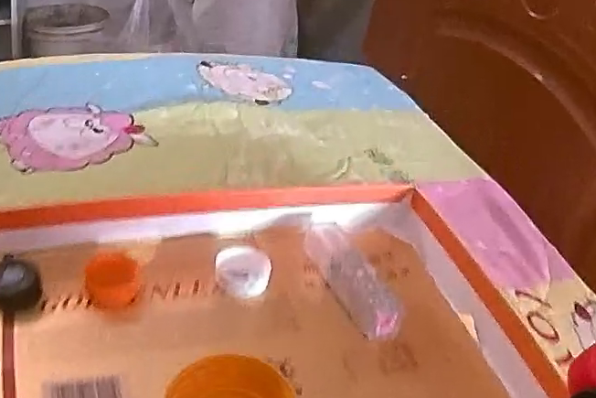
depth at the black cap at x=15, y=281: 0.275 m
the small orange cap at x=113, y=278_width: 0.032 m
farther item, the small orange cap at x=113, y=278 vs the pastel cartoon cloth: the pastel cartoon cloth
the shallow orange-rimmed box lid at x=166, y=205 / the black cap at x=15, y=281 distance: 0.095 m
the white cap at x=244, y=269 / the pastel cartoon cloth at x=102, y=130 distance: 0.199 m
